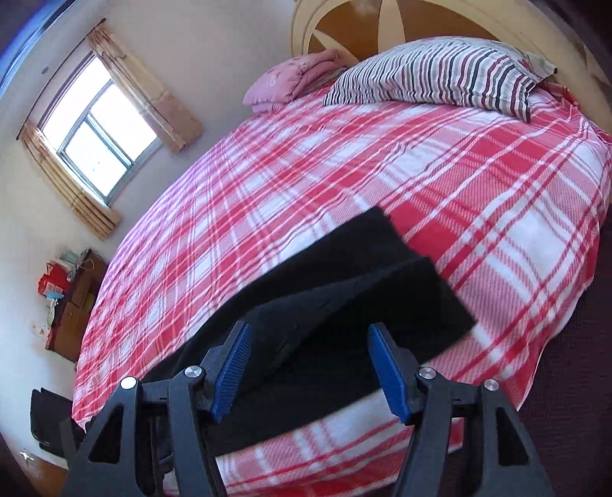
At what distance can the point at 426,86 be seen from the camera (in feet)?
1.018

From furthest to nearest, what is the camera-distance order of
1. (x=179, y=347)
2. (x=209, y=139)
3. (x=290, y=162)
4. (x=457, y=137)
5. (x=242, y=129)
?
(x=209, y=139) → (x=242, y=129) → (x=290, y=162) → (x=179, y=347) → (x=457, y=137)

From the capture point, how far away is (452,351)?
108mm

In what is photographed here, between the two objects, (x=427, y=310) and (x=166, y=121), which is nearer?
(x=427, y=310)

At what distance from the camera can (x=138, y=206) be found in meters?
1.971

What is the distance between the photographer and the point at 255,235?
0.349 m

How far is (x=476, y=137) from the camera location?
187 millimetres

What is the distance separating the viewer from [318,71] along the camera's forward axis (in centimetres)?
82.8

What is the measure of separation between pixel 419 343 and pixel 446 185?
0.143 meters

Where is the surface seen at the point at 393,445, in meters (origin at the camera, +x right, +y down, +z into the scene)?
(0.048, 0.103, 0.097)

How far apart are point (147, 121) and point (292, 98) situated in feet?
5.316

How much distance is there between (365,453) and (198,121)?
241.1 cm

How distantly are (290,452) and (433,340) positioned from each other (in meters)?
0.116

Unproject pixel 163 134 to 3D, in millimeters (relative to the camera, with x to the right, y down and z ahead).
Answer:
(-1326, -1176, 1607)

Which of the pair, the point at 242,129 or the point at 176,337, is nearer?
the point at 176,337

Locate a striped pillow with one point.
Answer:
(440, 73)

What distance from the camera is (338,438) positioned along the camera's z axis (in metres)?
0.109

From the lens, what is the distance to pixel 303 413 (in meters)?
0.127
